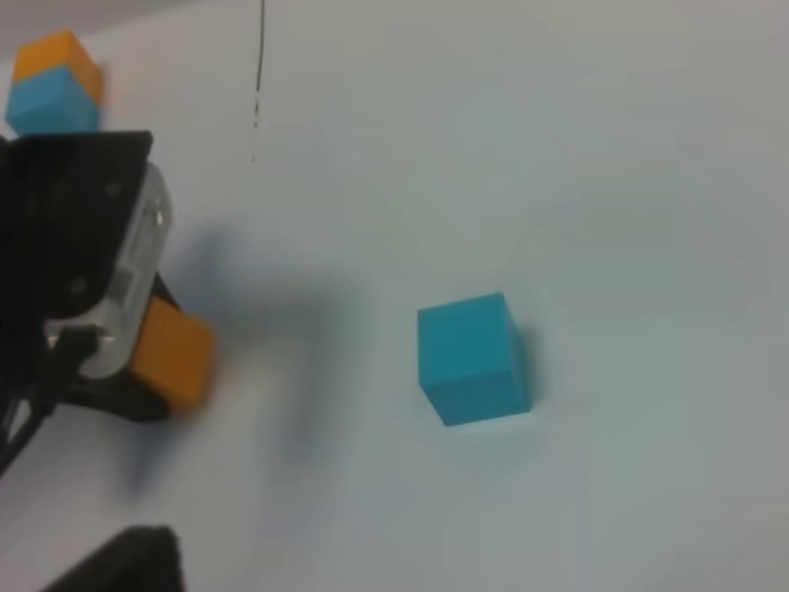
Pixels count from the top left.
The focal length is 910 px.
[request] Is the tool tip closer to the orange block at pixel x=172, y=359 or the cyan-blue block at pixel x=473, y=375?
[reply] cyan-blue block
